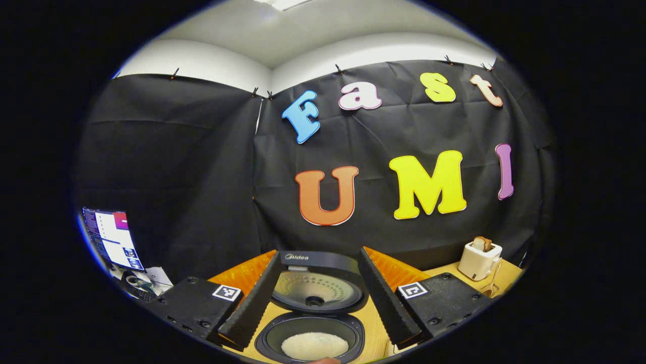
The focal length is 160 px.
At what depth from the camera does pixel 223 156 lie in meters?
0.739

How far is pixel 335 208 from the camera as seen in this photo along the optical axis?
67.4 cm

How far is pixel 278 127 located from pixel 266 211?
1.800 ft

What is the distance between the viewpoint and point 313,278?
0.224 metres

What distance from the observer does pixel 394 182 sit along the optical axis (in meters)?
0.599

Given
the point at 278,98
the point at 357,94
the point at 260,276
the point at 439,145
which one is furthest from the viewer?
the point at 278,98

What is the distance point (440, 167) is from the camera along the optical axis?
0.511 m

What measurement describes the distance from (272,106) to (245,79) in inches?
25.03

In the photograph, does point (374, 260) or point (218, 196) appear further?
point (218, 196)

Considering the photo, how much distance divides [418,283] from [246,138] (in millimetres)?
1027

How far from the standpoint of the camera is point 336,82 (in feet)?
2.500

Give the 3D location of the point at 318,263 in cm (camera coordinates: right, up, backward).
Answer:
(-0.5, -12.3, -19.4)

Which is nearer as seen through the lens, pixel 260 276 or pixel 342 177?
pixel 260 276

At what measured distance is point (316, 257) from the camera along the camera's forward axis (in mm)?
207

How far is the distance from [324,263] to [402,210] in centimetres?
49.8

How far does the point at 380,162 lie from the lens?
62.7cm

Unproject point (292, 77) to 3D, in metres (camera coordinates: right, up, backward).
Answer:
(-0.270, 1.114, -1.163)

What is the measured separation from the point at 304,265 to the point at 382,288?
0.464 feet

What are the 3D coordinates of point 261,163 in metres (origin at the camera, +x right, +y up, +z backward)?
(-0.340, 0.132, -0.852)

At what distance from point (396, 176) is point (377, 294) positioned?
0.592m

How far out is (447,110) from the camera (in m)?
0.482

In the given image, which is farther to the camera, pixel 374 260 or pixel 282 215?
pixel 282 215

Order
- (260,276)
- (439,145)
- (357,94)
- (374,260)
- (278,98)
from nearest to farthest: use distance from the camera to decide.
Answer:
(260,276) → (374,260) → (439,145) → (357,94) → (278,98)
